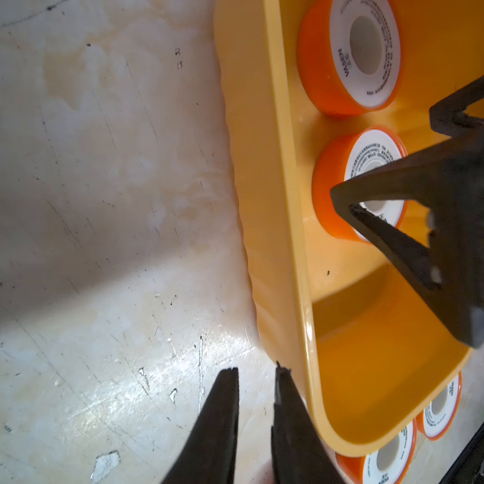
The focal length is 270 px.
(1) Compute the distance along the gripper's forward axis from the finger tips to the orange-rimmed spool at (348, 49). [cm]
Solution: 11.9 cm.
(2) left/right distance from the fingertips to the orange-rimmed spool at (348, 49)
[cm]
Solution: Right by 5.6 cm.
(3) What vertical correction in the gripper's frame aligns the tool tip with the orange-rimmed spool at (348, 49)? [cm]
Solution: Up by 10.6 cm.
